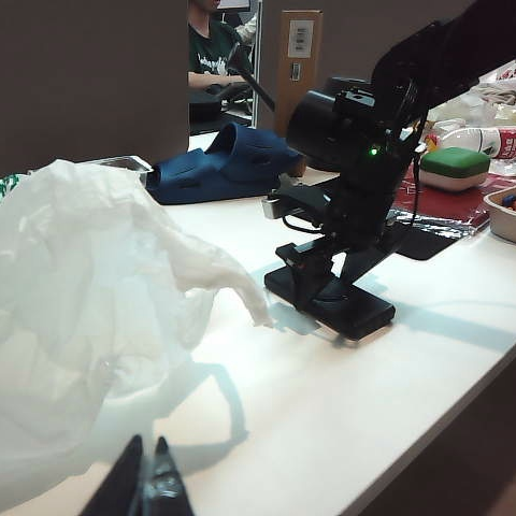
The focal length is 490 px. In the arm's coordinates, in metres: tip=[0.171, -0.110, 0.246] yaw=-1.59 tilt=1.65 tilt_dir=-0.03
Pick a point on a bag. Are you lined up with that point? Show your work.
Bag: pixel (26, 344)
Where the gripper would land if it went straight down: below the picture
Error right in the picture ≈ -0.109 m
Error up in the picture ≈ 0.193 m
Picture right, in the arm's axes = (cos(yaw), sin(yaw)) = (cos(-1.59), sin(-1.59)) = (-0.019, -1.000)
Picture up, in the arm's axes = (-sin(yaw), cos(yaw)) = (1.000, -0.019)
Move = error right × picture right + error up × picture up = -0.109 × (-0.019, -1.000) + 0.193 × (1.000, -0.019) = (0.195, 0.105) m
Target = tip + move = (0.171, -0.110) + (0.195, 0.105) = (0.366, -0.005) m
Distance to move = √(0.195² + 0.105²) = 0.221 m
Lined up (within 0.02 m)? 0.221 ≥ 0.02, so no
